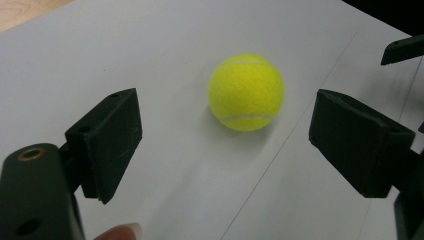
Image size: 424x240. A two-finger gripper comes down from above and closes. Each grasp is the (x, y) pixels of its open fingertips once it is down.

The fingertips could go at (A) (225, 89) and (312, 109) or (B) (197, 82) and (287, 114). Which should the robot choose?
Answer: B

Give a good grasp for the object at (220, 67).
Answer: [[198, 76], [289, 117]]

